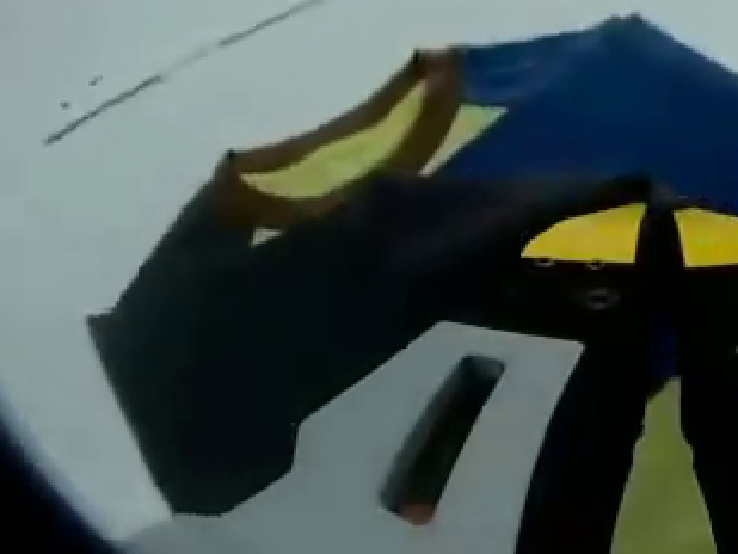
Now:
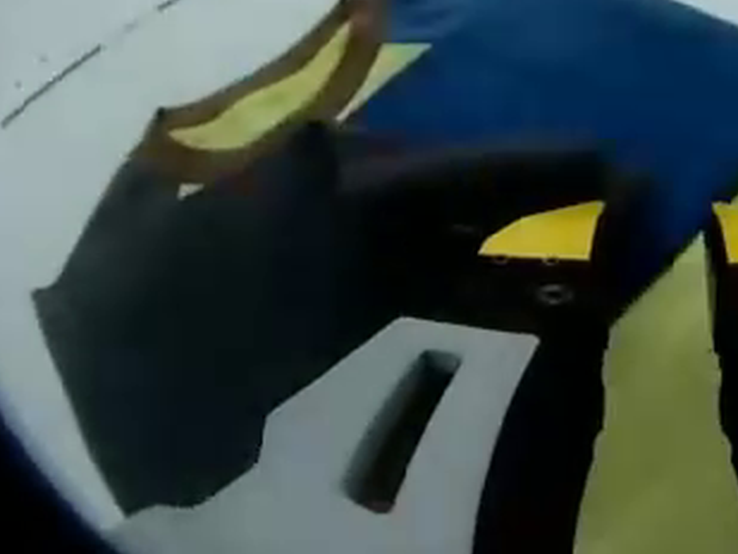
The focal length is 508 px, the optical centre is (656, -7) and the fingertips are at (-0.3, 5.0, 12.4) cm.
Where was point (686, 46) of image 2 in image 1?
out of view
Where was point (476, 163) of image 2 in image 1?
[544, 206]
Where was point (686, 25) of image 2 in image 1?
out of view
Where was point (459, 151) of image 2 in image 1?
[530, 200]
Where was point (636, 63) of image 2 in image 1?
[696, 130]
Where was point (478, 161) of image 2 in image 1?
[546, 204]
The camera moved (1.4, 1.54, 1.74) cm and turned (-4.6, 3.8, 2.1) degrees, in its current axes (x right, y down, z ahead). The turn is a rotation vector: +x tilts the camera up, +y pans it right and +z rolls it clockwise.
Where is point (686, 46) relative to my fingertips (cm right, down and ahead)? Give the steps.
Match in image 1: out of view, so can't triangulate
Depth by eye ~ 20.3 cm
Right of the camera = (x - centre x) * depth / focal length = (686 - 656) * 20.3 / 508 = 1.2 cm
Down from the camera = (y - centre y) * depth / focal length = (46 - (-7)) * 20.3 / 508 = 2.1 cm
From the fingertips = (right, down, depth) - fingertips = (1.2, 2.1, 20.3) - (-0.3, 5.0, 12.4) = (1.5, -2.9, 7.9) cm
Between the fingers? no
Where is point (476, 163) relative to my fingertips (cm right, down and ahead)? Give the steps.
Match in image 1: (544, 206)
Lens distortion: too large to triangulate
Depth by eye ~ 13.5 cm
Right of the camera ~ -5.2 cm
Down from the camera ~ 4.9 cm
From the fingertips = (right, down, depth) - fingertips = (-5.2, 4.9, 13.5) - (-0.3, 5.0, 12.4) = (-4.9, -0.1, 1.1) cm
Between the fingers? maybe
